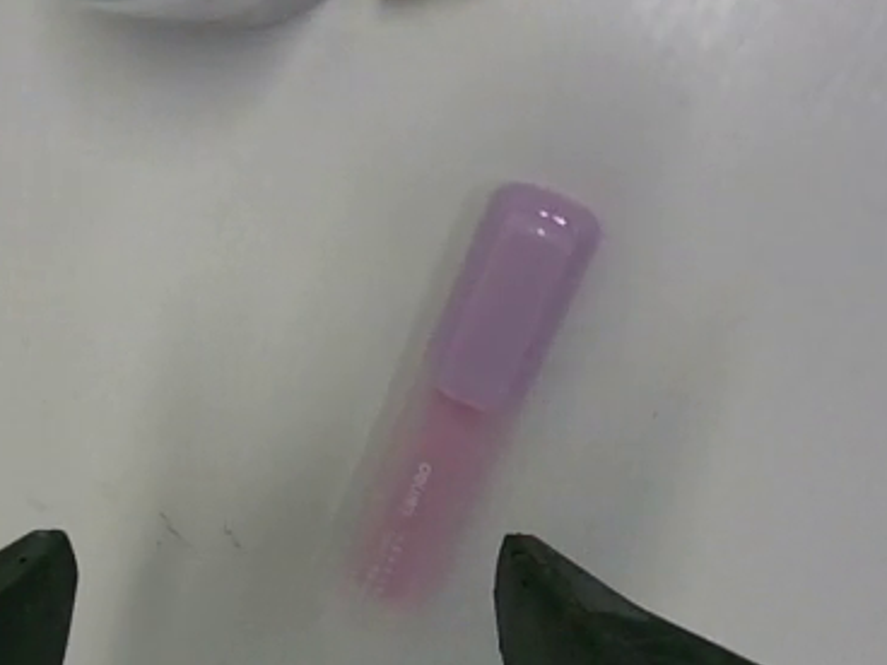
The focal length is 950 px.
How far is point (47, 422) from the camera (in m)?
0.248
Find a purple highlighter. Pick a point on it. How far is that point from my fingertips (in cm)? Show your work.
Where the fingertips would meet: at (280, 554), depth ≈ 14.9 cm
Purple highlighter: at (533, 244), depth ≈ 19.7 cm
Ahead = object depth - fingertip depth = 19.7 - 14.9 = 4.8 cm
Right of the fingertips ≈ 5.1 cm
Down from the fingertips ≈ -6.0 cm
Straight-line distance = sqrt(ahead^2 + right^2 + down^2) = sqrt(4.8^2 + 5.1^2 + (-6.0)^2) = 9.2 cm
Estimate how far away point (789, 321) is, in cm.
19.2
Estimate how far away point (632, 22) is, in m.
0.181
